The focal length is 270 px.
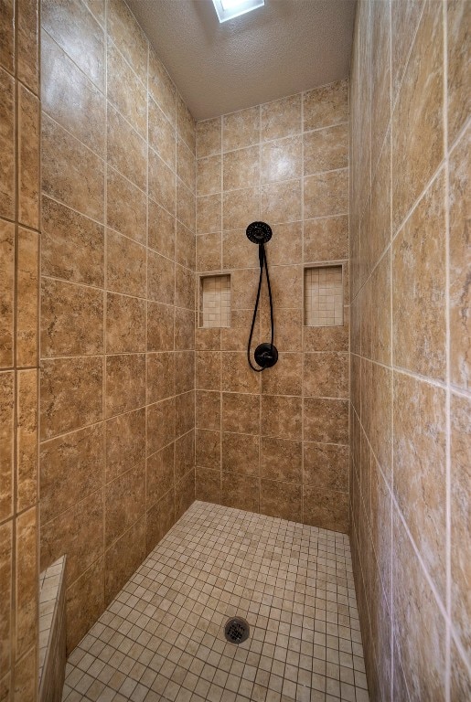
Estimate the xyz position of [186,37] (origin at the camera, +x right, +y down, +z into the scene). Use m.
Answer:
(-0.26, -1.64, 1.40)

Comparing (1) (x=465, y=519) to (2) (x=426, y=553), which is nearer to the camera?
(1) (x=465, y=519)

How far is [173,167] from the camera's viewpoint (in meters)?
1.68

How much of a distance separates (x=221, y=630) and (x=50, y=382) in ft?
3.90

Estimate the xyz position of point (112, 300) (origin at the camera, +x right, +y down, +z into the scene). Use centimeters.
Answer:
(-55, -23, 121)

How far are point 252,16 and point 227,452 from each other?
243 centimetres

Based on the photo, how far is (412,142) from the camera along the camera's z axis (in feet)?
1.58

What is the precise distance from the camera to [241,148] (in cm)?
185

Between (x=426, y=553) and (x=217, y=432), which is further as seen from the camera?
(x=217, y=432)

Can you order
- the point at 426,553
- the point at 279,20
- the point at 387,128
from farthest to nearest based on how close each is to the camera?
the point at 279,20 → the point at 387,128 → the point at 426,553

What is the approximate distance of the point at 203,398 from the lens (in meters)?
1.95

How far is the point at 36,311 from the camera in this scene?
1.51ft

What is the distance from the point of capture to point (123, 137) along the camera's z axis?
49.8 inches

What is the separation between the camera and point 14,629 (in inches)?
16.7

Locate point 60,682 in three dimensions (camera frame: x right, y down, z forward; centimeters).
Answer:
(-58, 110, 89)

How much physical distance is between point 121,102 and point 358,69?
1.09 metres

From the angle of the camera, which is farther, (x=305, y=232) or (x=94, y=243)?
(x=305, y=232)

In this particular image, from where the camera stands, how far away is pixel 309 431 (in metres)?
1.72

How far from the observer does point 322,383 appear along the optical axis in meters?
1.69

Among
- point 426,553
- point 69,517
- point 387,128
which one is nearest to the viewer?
point 426,553

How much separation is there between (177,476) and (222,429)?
0.42 m

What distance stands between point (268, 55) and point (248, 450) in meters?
2.35

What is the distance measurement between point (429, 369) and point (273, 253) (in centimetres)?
153
